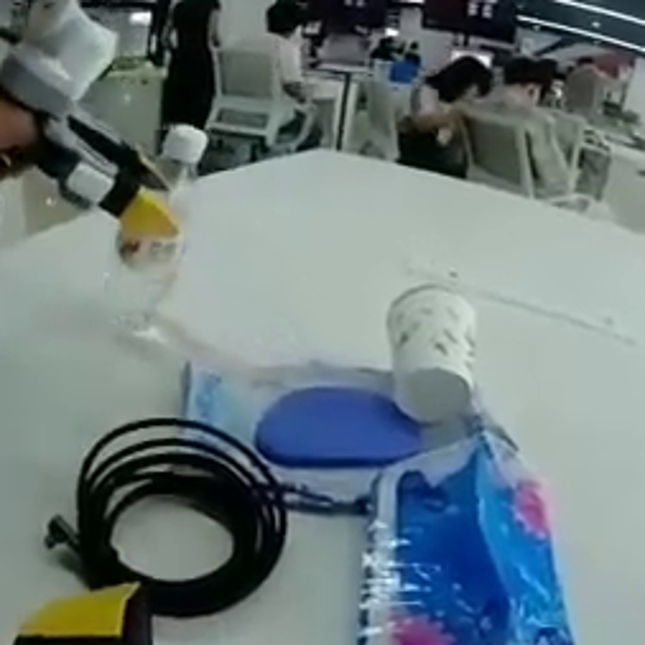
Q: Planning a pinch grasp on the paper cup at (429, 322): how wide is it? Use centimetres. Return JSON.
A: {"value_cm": 5.4}
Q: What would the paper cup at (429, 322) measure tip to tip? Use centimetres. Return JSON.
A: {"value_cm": 9.9}
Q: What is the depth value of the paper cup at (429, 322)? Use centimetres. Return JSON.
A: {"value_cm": 37.4}
